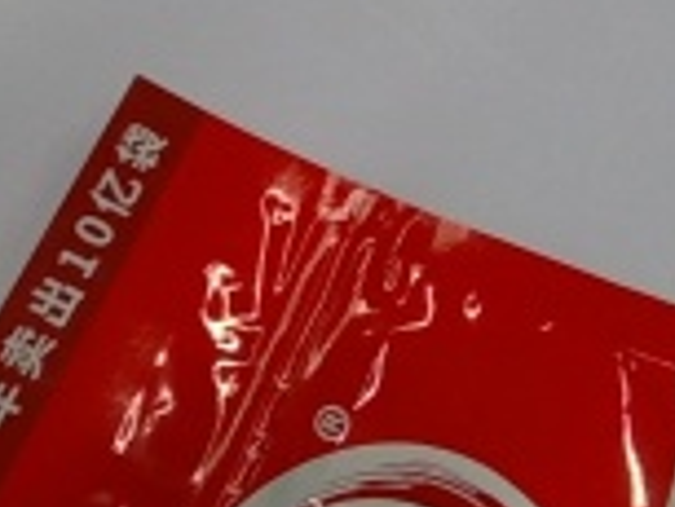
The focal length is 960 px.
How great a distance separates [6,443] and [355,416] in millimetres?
53

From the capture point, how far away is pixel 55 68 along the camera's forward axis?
0.617 ft

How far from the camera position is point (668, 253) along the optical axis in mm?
172

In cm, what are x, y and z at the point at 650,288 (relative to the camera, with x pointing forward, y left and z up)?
(17.0, -5.0, -0.5)

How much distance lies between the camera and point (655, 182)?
178 mm

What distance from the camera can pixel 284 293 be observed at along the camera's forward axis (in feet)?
0.52

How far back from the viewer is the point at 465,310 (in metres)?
0.16

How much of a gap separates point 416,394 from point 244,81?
7.1 cm

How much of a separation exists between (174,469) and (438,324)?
0.157 ft

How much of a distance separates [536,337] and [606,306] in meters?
0.01

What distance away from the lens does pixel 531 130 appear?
0.18 m

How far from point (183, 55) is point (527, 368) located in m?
0.09

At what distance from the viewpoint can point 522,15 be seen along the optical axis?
0.19 meters

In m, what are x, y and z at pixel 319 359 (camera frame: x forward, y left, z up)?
(0.155, 0.004, -0.017)

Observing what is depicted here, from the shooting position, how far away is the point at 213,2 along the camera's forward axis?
0.641ft

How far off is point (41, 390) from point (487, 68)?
103mm

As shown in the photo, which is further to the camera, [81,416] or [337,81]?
[337,81]

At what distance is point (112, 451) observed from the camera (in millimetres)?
145

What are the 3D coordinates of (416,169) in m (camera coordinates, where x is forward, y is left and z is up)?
(0.179, -0.013, 0.015)

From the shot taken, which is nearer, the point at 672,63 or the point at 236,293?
the point at 236,293

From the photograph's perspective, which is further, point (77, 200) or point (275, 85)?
point (275, 85)
